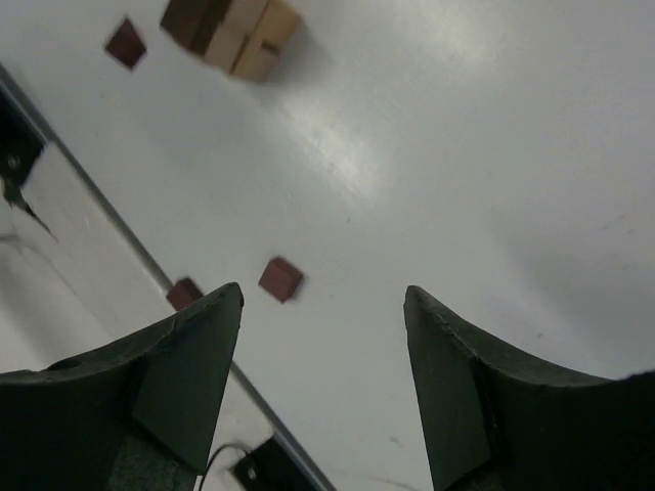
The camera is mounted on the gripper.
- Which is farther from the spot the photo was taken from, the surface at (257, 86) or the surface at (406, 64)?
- the surface at (257, 86)
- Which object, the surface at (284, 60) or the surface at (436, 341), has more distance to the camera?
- the surface at (284, 60)
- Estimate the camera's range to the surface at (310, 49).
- 31.0 centimeters
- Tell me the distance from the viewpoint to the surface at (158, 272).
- 42.5 centimeters
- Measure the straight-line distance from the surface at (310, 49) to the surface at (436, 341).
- 27.7 centimeters
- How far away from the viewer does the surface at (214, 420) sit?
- 12.1 centimeters
